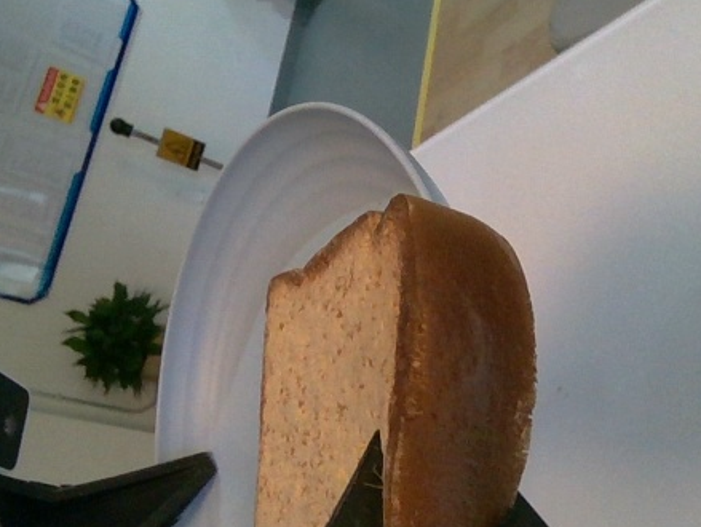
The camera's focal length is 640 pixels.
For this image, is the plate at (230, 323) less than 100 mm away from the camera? No
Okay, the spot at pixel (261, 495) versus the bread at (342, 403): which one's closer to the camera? bread at (342, 403)
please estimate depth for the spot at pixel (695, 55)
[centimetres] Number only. 51.0
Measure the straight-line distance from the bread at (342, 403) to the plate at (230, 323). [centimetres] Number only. 14.3
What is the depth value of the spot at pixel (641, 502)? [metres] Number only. 0.414
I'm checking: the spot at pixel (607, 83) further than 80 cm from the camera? No
